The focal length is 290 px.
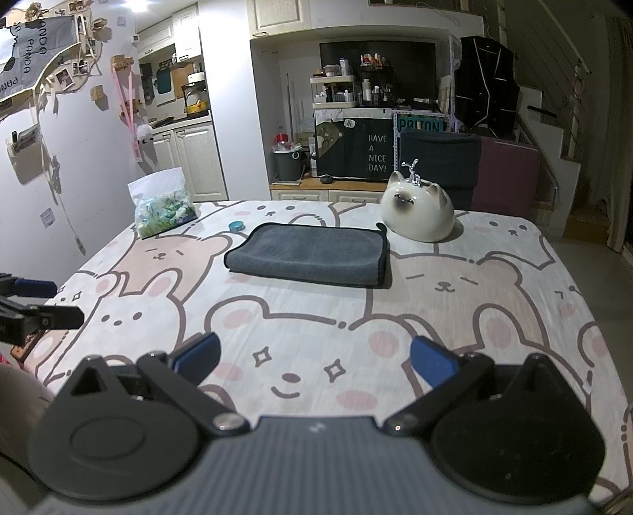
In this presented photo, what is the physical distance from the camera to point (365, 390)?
337 millimetres

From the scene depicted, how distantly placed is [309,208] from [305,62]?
211.4 centimetres

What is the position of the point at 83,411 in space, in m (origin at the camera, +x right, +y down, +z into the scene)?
(-0.055, 0.033, 0.047)

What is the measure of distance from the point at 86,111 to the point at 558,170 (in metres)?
2.927

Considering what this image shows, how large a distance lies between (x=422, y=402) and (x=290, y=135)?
2.762m

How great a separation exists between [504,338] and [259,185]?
92.84 inches

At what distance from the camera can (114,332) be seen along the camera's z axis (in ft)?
1.441

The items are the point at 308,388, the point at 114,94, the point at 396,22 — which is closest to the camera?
the point at 308,388

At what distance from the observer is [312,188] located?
2.332 metres

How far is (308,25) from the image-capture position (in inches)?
60.24

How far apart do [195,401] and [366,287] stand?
446 millimetres

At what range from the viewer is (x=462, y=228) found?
629 millimetres

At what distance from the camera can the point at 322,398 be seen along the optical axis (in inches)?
13.17

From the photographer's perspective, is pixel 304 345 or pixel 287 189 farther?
pixel 287 189

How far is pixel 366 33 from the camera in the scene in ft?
5.484

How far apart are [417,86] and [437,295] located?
7.383 feet

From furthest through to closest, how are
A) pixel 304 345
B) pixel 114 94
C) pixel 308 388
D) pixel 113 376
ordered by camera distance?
pixel 114 94 > pixel 304 345 > pixel 308 388 > pixel 113 376

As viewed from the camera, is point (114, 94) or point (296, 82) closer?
point (114, 94)

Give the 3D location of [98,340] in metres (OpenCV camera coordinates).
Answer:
(-0.401, 0.130, 0.422)

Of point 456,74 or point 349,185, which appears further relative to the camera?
point 349,185

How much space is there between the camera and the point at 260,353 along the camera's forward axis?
1.305ft

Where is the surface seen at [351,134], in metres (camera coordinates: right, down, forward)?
(0.269, -1.036, 2.078)

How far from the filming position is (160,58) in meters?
2.203
